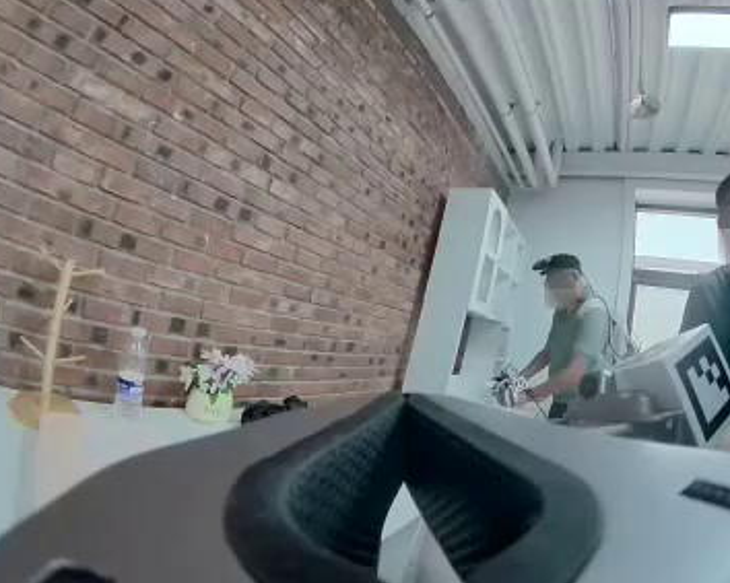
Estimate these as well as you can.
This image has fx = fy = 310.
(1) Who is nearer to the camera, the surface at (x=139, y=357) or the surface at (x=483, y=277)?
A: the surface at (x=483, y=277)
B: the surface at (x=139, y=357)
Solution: B
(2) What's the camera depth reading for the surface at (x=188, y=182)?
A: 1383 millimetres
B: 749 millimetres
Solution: B
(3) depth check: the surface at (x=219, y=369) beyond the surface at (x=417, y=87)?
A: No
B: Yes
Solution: A
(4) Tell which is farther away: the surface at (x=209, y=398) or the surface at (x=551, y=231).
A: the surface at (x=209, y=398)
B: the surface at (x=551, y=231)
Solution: B
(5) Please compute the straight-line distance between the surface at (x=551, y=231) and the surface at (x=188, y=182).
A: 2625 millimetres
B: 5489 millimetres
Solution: A
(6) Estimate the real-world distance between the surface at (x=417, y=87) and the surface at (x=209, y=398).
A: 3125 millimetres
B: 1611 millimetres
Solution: B
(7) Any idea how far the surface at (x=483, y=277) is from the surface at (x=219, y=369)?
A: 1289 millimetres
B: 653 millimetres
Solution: A
